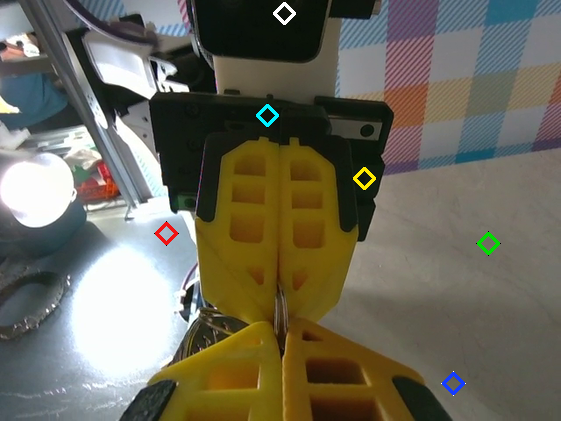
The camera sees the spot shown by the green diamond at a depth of 21.5 inches.
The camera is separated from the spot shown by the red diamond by 26.7 inches.
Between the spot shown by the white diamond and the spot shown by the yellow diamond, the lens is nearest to the spot shown by the white diamond.
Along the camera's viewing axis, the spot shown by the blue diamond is 15.6 inches out.
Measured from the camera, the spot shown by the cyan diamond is 5.3 inches away.
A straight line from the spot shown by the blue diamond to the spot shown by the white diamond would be 17.2 inches long.
